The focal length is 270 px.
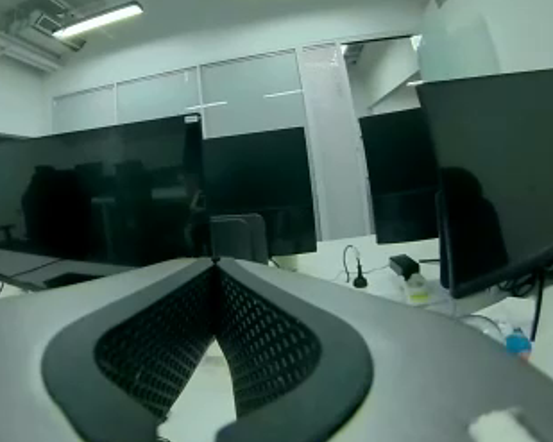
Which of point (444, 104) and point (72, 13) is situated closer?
point (444, 104)

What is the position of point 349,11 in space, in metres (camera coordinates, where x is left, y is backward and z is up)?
(-0.911, -2.352, 2.165)

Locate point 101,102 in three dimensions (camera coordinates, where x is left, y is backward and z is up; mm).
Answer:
(2197, -2698, 1378)

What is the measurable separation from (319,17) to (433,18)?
1.18m

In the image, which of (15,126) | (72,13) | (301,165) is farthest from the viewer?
(15,126)

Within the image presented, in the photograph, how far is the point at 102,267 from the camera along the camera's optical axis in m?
0.46

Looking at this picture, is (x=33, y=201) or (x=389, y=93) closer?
(x=33, y=201)

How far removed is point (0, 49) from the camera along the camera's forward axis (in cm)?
165.5

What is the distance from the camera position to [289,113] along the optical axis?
2.63 m

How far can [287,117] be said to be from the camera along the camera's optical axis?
2.64m

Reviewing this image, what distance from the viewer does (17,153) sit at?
0.43 metres

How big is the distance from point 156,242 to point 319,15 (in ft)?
9.90

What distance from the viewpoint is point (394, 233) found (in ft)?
2.54

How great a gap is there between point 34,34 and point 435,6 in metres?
4.44

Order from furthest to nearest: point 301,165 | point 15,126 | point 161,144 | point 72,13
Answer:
1. point 15,126
2. point 72,13
3. point 301,165
4. point 161,144

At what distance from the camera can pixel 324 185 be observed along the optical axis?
276.4 cm

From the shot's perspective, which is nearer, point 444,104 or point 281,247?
point 444,104

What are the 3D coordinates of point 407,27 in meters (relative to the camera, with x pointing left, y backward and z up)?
(-1.535, -2.367, 1.943)

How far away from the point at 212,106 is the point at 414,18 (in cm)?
248.7

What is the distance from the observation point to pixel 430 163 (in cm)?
72.8

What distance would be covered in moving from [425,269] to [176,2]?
137.73 inches

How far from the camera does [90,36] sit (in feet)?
8.12

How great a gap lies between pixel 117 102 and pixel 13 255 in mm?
2970
